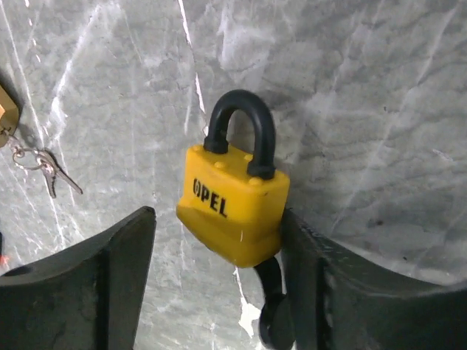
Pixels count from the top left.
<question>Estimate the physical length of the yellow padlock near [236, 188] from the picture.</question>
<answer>Roughly 6.5 cm</answer>
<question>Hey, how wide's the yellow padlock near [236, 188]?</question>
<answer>Roughly 4.3 cm</answer>
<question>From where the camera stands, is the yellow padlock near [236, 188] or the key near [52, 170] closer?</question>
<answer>The yellow padlock</answer>
